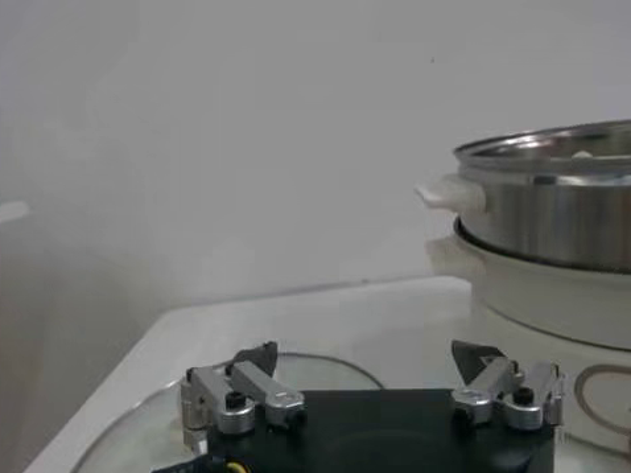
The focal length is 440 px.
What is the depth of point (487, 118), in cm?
64.2
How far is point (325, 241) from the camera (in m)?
0.688
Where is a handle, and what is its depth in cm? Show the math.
Position in the image: (454, 194)
Endpoints: (417, 194), (485, 194)
Size in the image = 485 - 417 = 68 px
Actual size ≈ 5.6 cm
Distance = focal length × actual size / size in the image = 440 × 5.6 / 68 = 36.2 cm
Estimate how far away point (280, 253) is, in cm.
69.2
